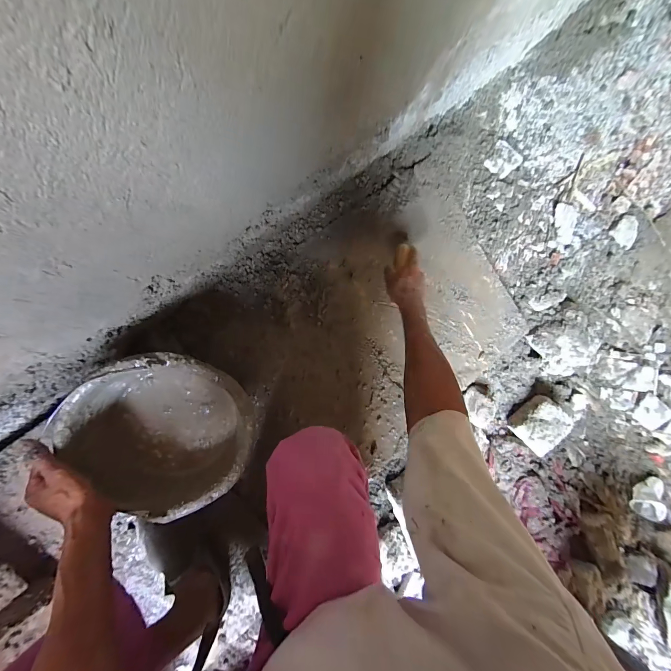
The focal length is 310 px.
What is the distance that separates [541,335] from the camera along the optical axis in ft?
2.617

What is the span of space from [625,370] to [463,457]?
847 millimetres

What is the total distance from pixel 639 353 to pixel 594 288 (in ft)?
0.701

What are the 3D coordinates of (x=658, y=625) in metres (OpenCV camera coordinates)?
(0.807, 0.725, 0.763)

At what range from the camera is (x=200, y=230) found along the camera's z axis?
1.301ft

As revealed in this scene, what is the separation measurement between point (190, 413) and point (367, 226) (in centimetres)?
53.5

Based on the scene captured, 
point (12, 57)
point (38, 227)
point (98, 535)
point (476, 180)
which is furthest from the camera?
point (476, 180)

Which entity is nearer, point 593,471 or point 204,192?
point 204,192

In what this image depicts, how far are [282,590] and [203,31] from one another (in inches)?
21.46

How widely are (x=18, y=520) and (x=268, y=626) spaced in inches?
20.46

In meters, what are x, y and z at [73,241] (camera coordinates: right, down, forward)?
(-0.235, -0.084, 0.273)

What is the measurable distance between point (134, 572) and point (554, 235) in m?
1.293

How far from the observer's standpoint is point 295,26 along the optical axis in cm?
24.5

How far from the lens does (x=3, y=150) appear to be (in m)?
0.180

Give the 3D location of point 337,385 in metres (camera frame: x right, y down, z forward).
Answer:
(0.005, 0.109, 0.668)

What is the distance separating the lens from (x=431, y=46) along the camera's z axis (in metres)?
0.416

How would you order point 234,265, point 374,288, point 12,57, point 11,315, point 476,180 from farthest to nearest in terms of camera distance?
1. point 476,180
2. point 374,288
3. point 234,265
4. point 11,315
5. point 12,57

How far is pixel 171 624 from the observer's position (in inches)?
19.11

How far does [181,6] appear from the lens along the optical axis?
0.592ft

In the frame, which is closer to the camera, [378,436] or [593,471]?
[378,436]

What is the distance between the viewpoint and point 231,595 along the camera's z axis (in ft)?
2.177

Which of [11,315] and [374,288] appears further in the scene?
[374,288]

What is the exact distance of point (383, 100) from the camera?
17.69 inches
